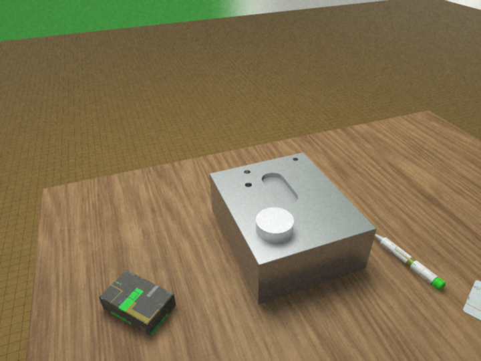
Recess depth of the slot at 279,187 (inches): 0.3
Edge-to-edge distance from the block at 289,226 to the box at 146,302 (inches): 3.3
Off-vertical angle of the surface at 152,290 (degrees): 90
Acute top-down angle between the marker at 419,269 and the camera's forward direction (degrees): 32
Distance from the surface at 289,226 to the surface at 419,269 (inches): 6.7
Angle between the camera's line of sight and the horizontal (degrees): 37
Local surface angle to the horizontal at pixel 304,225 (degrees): 0
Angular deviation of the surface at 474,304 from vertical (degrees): 90
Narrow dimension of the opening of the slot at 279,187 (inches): 1.1
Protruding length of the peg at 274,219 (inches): 0.6
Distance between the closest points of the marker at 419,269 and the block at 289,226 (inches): 1.5
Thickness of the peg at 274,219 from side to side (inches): 1.6
